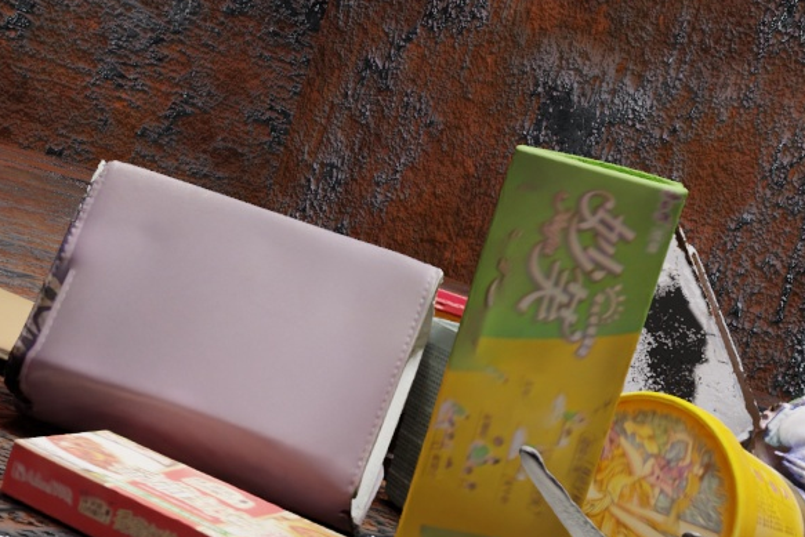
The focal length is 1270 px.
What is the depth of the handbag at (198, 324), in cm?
67.6
